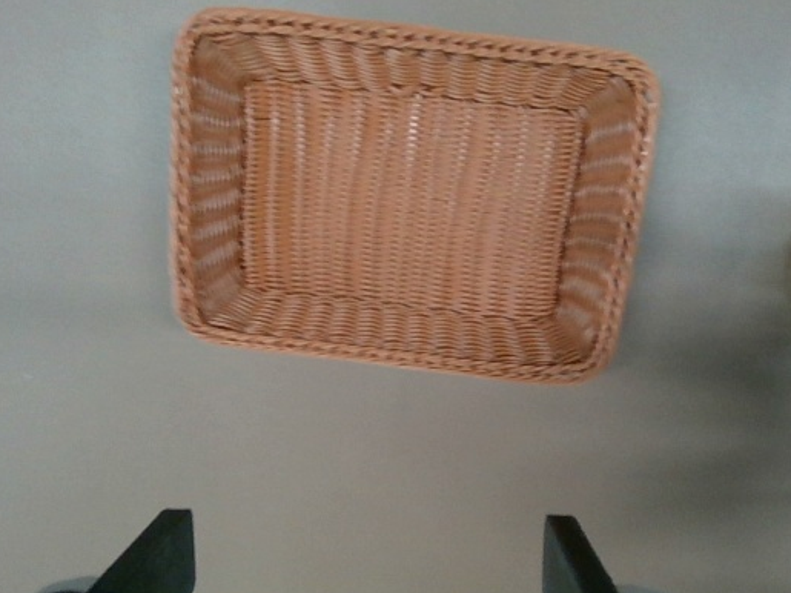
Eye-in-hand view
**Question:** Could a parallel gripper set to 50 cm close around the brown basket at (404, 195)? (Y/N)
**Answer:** Y

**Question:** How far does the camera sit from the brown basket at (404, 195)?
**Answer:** approximately 19.5 in

